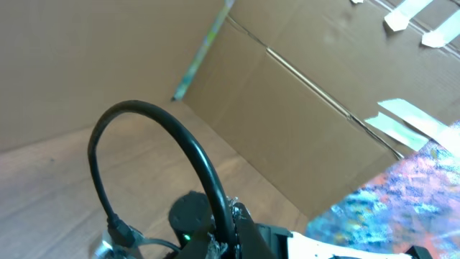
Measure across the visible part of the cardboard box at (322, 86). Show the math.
Actual size: about 69.6 cm
Endpoints: (252, 163), (382, 22)
Size in the image = sqrt((382 - 252)^2 + (163 - 22)^2) = 192 px
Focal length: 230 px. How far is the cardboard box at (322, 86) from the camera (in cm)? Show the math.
Distance from the camera = focal length * actual size / size in the image = 230 * 69.6 / 192 = 83.4 cm
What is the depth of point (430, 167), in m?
0.751
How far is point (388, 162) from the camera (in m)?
0.796
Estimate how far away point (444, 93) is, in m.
0.671
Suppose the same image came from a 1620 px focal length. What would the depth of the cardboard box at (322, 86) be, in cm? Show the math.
Distance from the camera = focal length * actual size / size in the image = 1620 * 69.6 / 192 = 587.2 cm
